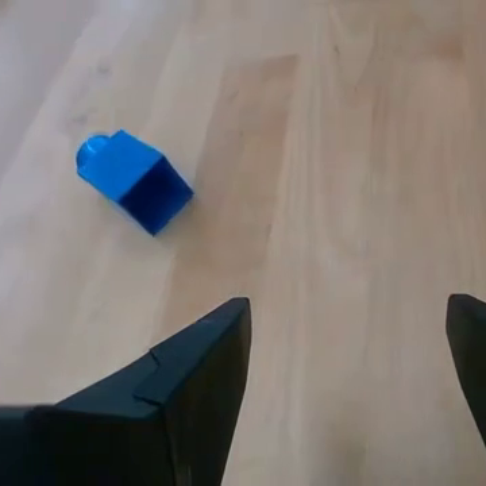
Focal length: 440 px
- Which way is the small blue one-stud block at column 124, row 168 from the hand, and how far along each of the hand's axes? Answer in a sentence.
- The three-part move needed to put the fingertips on the small blue one-stud block at column 124, row 168 is 3.8 inches to the left, 0.8 inches up and 4.3 inches forward.
